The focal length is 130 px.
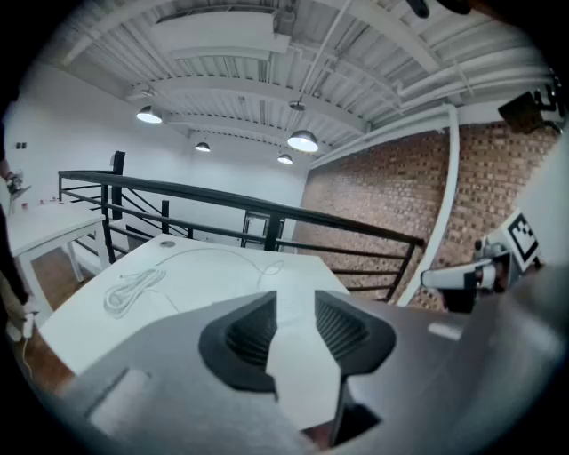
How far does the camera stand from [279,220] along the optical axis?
30.12 inches

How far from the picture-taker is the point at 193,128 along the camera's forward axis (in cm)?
375.6

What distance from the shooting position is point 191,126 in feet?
11.862

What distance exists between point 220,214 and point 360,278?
4307 mm

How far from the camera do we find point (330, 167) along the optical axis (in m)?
3.684

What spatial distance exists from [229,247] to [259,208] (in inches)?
10.37

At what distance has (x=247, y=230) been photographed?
5.273 meters

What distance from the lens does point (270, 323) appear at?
9.7 cm

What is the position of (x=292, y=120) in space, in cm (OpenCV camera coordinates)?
(13.6, -269.2, 289.3)

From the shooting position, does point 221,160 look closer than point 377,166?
No

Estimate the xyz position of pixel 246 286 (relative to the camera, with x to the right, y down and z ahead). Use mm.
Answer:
(-118, 176, 360)

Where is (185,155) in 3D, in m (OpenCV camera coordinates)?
(-3.905, -2.716, 4.038)

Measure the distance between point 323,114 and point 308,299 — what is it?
291.8cm

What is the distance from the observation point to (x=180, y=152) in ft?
12.511

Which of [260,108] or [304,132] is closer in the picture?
[304,132]

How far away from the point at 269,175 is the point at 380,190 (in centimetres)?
399.4

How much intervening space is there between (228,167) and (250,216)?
207.8 cm

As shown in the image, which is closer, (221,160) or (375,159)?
(375,159)

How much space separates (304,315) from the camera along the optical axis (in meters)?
0.303

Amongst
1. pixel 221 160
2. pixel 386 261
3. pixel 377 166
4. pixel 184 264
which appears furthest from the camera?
pixel 221 160

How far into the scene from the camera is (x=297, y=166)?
504.8 centimetres

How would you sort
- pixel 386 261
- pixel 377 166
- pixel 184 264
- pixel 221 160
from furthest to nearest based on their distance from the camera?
pixel 221 160 > pixel 377 166 > pixel 386 261 > pixel 184 264

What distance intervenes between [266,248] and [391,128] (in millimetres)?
2494
